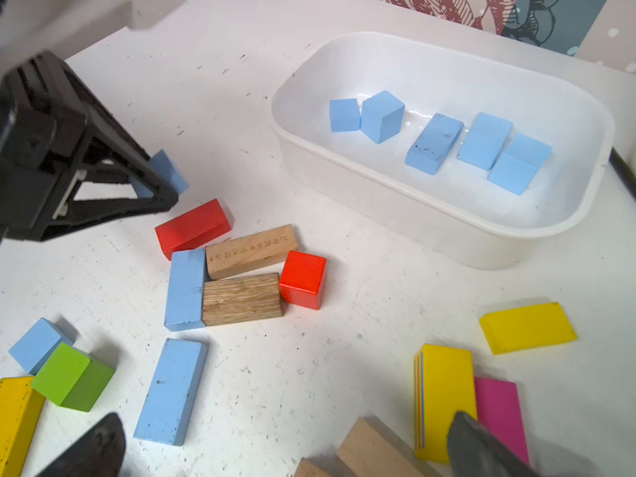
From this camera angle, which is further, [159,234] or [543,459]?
[159,234]

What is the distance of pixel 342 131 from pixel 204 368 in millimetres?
254

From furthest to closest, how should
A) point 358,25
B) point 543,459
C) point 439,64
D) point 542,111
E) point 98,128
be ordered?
point 358,25, point 439,64, point 542,111, point 543,459, point 98,128

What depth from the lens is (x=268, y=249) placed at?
26.2 cm

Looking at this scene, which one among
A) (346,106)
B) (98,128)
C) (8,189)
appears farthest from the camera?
(346,106)

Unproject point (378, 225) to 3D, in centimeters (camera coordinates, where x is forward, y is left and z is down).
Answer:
(29.0, -5.1, -1.1)

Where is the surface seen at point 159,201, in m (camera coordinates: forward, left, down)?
(0.198, 0.102, -0.022)

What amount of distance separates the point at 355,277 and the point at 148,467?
0.189 meters

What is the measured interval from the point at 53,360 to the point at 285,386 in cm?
15.8

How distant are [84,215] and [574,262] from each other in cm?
33.9

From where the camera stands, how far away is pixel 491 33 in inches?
17.37

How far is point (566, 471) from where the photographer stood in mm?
198

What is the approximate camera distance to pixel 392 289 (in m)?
0.258

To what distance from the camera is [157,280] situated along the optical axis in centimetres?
26.4

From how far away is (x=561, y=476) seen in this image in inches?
7.75

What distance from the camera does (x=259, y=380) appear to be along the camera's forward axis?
0.731 ft

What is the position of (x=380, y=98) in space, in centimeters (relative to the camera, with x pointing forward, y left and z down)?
(32.9, -6.0, -12.8)

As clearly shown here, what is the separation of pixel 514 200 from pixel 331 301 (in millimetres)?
180

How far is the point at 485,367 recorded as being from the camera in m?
0.228

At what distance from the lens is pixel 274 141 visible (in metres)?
0.350

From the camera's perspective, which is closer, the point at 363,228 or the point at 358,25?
the point at 363,228

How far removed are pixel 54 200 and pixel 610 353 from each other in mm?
336

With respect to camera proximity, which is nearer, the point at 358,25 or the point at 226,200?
the point at 226,200
